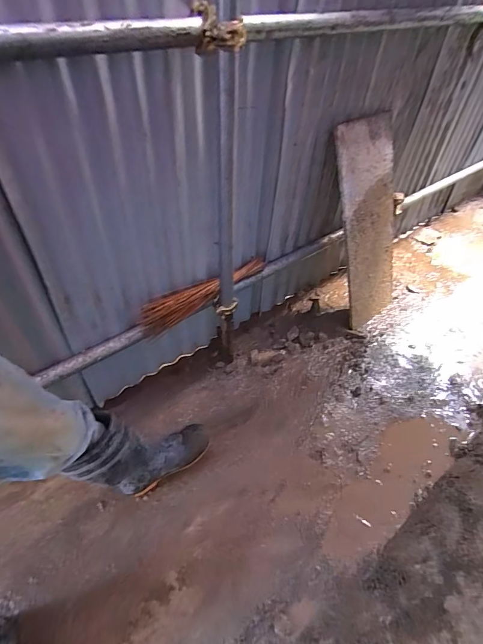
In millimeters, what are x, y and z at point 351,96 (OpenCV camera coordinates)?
(370, -762, 1223)

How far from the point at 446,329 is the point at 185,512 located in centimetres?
132.1

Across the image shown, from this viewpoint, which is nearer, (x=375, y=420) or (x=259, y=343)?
(x=375, y=420)

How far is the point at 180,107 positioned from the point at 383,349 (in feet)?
3.810

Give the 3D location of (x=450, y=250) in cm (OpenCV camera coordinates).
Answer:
(117.9, -40.2, 204.5)

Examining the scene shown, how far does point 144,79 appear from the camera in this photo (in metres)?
0.760

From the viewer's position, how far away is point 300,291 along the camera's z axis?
1.743 metres

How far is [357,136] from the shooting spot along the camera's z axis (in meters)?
1.288

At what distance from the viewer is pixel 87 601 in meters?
0.886

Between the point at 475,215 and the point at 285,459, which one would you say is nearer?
the point at 285,459

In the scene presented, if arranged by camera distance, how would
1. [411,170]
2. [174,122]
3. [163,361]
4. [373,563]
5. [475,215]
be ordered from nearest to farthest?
[174,122] < [373,563] < [163,361] < [411,170] < [475,215]

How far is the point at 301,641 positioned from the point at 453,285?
1649mm

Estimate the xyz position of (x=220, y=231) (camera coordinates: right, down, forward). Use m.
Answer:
(-0.066, -0.288, 1.154)

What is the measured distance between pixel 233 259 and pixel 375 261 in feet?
2.176

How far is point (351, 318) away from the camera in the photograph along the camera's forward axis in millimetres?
1536

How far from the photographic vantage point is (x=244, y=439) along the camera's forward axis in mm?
1189

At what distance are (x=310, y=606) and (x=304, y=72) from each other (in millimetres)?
1411

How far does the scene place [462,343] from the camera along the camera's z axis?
61.19 inches

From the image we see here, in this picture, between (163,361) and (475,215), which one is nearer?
(163,361)

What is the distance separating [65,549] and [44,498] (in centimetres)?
16.2

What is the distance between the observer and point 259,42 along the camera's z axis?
83.7 centimetres

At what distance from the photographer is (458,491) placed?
1.060 meters

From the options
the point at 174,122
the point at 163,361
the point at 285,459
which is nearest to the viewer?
the point at 174,122
